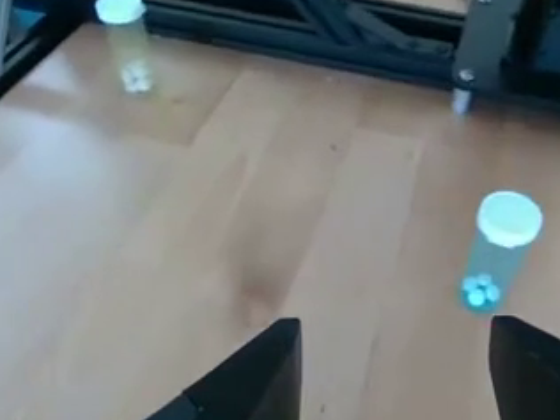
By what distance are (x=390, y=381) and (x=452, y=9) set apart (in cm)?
34.5

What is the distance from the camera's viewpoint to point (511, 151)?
353 mm

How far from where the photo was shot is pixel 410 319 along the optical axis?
272 millimetres

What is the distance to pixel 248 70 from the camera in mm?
425

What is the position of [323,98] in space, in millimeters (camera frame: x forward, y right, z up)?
(399, 31, 76)

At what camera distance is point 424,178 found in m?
0.340

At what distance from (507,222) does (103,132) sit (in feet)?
0.855

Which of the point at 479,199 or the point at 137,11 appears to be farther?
the point at 137,11

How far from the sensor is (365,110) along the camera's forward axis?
38.8cm

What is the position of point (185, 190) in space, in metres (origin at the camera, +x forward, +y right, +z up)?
(0.342, -0.053, 0.011)

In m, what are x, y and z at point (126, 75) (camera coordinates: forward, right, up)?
(0.397, -0.099, 0.088)

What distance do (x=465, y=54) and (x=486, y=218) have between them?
185 mm

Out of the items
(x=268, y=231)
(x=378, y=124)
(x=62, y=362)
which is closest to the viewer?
(x=62, y=362)

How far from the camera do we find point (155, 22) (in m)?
0.453

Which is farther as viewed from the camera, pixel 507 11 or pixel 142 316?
pixel 507 11

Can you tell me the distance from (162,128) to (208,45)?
0.326 feet

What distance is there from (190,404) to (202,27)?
1.328 ft

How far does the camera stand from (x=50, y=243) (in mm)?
319

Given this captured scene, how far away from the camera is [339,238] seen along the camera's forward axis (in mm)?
310

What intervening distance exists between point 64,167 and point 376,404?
0.233 meters

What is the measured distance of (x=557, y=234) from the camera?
11.96 inches

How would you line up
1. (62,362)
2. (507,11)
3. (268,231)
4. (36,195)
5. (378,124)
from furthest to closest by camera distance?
(507,11) → (378,124) → (36,195) → (268,231) → (62,362)

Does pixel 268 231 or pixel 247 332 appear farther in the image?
pixel 268 231
